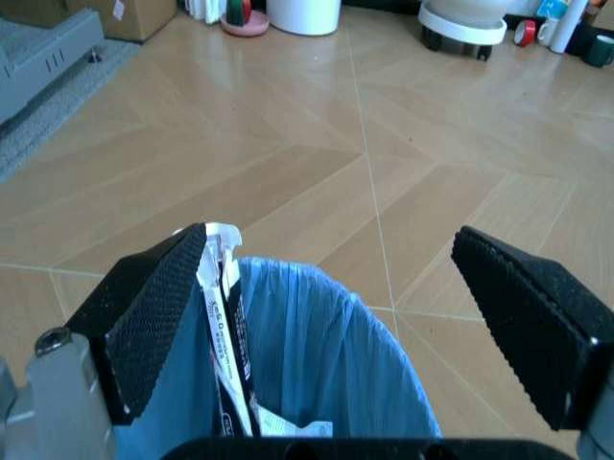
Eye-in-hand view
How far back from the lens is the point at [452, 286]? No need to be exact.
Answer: About 0.6 meters.
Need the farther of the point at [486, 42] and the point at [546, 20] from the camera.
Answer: The point at [546, 20].
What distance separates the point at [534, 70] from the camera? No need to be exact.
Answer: About 1.4 meters.
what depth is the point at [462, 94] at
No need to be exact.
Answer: About 1.2 meters.
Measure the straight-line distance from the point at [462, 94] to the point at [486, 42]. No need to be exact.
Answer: About 0.4 meters.
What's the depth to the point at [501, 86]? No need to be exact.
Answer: About 1.3 meters.
